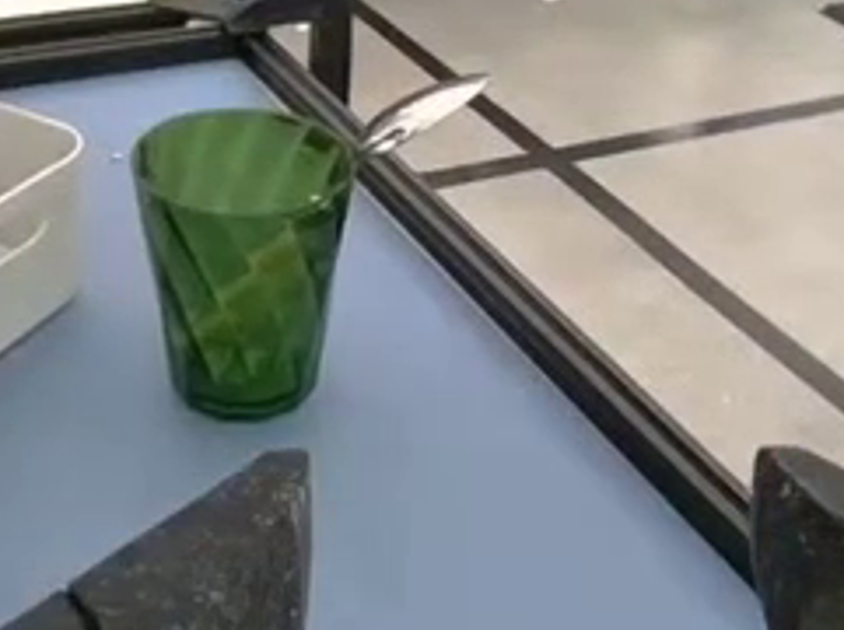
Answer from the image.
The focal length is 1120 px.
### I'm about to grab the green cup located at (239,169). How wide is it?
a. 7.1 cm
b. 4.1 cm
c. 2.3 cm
a. 7.1 cm

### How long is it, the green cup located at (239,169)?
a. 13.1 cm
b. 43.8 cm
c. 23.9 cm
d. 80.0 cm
a. 13.1 cm

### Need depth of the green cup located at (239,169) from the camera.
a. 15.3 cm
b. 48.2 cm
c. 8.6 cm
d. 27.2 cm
b. 48.2 cm

